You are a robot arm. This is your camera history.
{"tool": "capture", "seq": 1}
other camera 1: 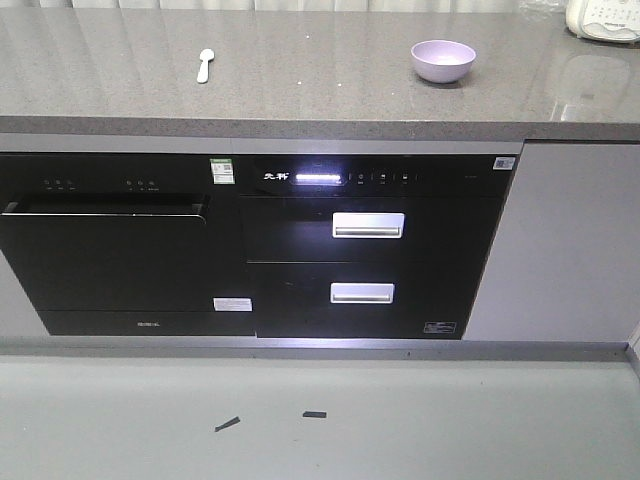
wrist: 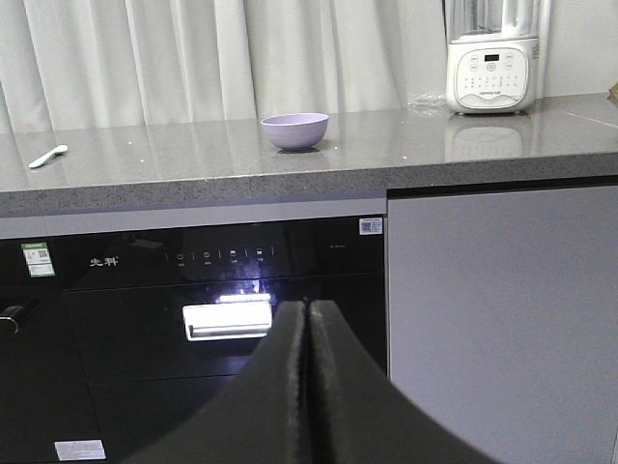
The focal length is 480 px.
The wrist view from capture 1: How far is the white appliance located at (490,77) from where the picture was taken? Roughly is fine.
approximately 43 inches

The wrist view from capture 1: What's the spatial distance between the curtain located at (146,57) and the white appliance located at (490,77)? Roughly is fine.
approximately 36 inches

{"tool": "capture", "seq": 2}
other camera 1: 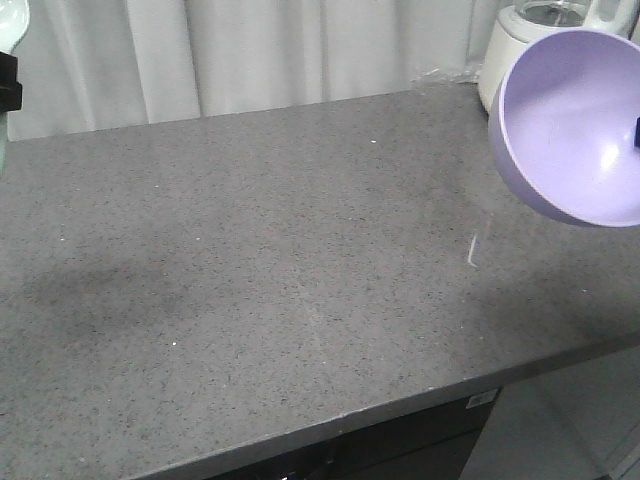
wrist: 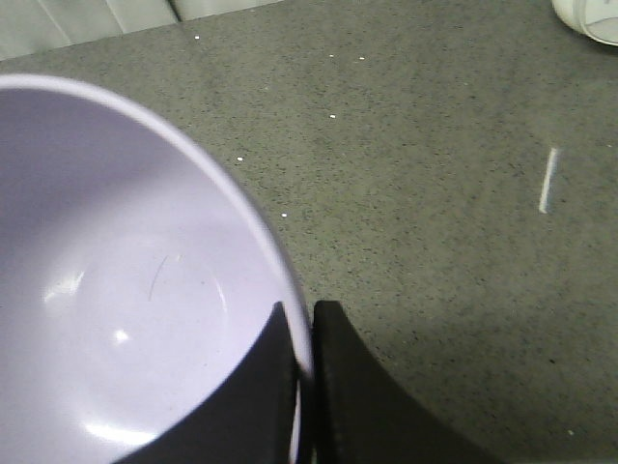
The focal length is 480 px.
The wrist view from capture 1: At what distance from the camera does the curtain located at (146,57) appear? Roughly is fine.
approximately 53 inches

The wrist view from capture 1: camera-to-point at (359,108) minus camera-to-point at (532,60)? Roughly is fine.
approximately 13 inches

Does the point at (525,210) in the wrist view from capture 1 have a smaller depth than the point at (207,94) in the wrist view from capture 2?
no

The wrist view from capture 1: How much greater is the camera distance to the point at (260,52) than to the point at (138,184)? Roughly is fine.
approximately 22 inches

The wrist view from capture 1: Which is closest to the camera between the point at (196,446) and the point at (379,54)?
the point at (196,446)

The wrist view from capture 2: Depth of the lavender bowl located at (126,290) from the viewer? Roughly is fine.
approximately 6 inches

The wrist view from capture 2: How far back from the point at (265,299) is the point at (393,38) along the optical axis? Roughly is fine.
approximately 19 inches

